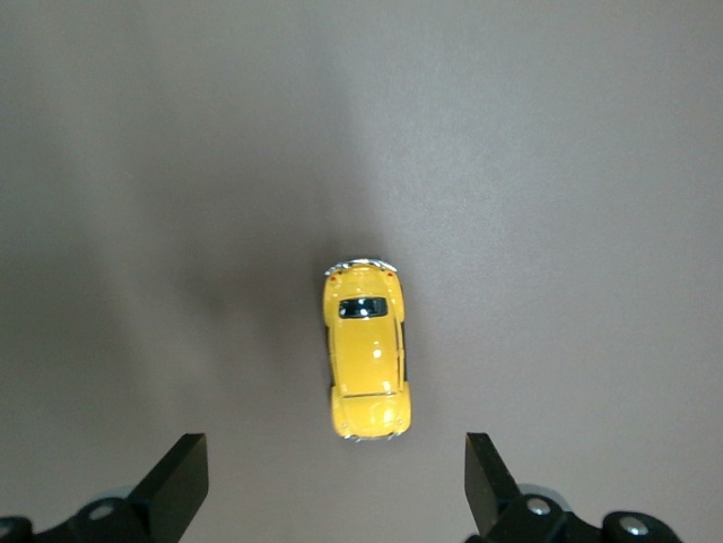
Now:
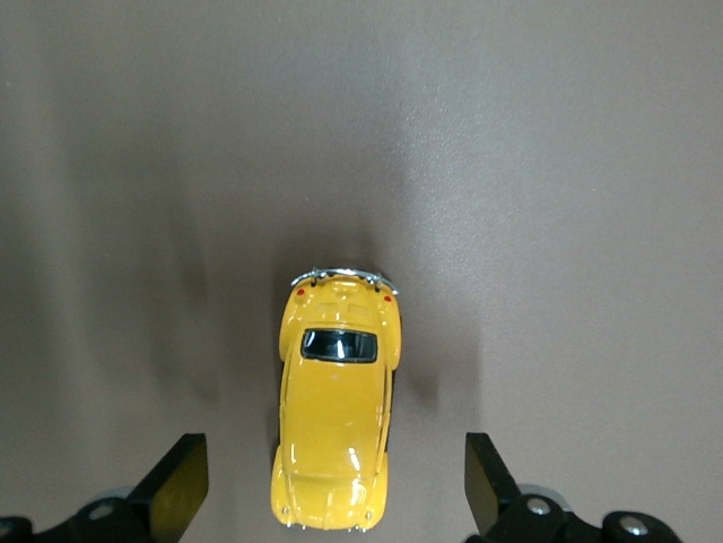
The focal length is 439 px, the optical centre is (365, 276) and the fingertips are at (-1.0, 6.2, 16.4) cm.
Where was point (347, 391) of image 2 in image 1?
[373, 334]
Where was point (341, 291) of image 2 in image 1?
[359, 274]
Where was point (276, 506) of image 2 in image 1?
[337, 425]
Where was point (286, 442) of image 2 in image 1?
[339, 381]
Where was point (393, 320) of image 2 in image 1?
[396, 288]
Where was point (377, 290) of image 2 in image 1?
[383, 270]
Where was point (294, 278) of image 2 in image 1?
[326, 270]
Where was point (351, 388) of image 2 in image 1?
[374, 335]
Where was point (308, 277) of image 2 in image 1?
[336, 269]
